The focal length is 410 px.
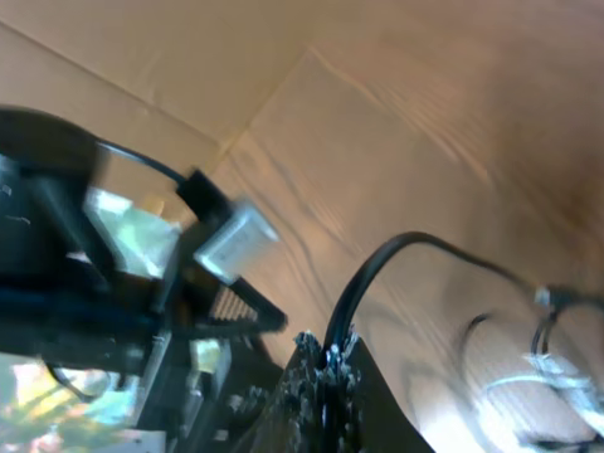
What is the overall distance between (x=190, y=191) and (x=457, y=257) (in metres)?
0.33

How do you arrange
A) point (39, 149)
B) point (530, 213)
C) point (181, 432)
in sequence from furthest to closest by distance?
1. point (530, 213)
2. point (181, 432)
3. point (39, 149)

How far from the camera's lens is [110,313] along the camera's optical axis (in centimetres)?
22.1

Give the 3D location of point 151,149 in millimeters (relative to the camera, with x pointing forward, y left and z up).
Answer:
(816, 295, 152)

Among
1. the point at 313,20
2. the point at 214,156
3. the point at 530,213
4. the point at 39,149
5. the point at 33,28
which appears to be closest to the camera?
the point at 39,149

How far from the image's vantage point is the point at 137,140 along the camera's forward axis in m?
0.80

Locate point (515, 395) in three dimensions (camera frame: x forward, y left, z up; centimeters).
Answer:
(38.1, -20.5, -16.3)

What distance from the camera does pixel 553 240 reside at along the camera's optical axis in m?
0.40

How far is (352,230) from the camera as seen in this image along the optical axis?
576 mm

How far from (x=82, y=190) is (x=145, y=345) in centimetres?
9.0

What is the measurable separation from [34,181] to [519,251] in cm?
42.0

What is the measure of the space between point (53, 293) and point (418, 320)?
0.38 metres

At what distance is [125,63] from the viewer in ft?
2.32

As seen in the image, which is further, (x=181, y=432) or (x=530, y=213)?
(x=530, y=213)

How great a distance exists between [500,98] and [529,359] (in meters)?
0.30

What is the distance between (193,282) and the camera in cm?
24.9

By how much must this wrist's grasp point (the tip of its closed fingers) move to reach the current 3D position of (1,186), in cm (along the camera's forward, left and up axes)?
(8.0, 12.9, 5.1)

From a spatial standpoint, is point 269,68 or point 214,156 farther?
point 214,156

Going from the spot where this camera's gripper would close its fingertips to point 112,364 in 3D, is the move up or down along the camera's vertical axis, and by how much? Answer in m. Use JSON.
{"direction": "down", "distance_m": 0.040}

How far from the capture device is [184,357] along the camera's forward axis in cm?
22.1

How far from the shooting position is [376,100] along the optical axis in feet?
2.05

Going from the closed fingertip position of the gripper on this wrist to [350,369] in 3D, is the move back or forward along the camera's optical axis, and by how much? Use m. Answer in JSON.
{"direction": "back", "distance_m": 0.021}

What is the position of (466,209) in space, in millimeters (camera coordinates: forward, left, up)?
(472, -194, 20)

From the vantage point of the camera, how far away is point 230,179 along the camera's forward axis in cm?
82.8

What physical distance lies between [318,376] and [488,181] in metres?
0.45

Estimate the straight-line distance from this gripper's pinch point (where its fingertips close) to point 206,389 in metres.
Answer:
0.14

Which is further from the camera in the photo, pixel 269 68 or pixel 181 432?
pixel 269 68
